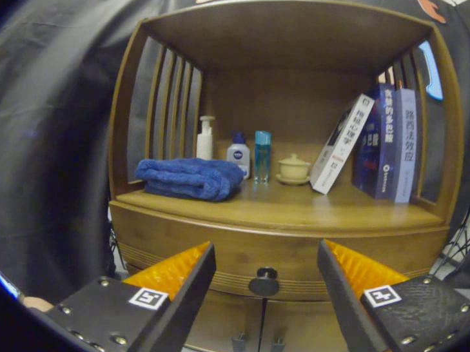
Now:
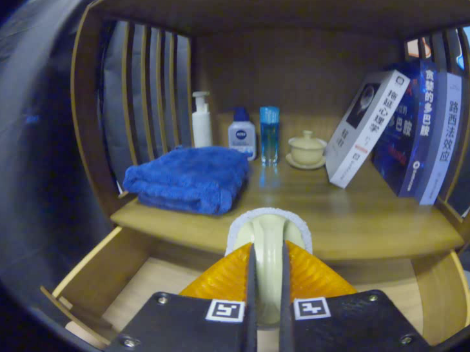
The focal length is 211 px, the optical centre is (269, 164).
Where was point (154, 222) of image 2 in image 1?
[157, 203]
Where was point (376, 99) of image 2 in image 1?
[348, 119]
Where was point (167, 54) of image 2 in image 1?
[184, 80]
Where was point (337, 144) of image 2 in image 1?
[320, 163]
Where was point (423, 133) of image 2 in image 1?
[387, 140]
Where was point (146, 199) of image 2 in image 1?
[153, 186]
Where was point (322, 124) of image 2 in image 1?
[308, 150]
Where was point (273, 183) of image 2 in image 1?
[263, 192]
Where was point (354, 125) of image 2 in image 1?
[332, 144]
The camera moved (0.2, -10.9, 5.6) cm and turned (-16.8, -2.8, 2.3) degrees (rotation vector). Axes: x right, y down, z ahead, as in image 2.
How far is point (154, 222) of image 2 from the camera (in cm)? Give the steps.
Match in image 1: (157, 203)
Lens distortion: too large to triangulate
Depth by eye: about 26.5 cm
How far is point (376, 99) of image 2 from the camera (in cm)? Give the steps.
Match in image 1: (348, 119)
Lens distortion: too large to triangulate
Depth by eye: about 31.0 cm
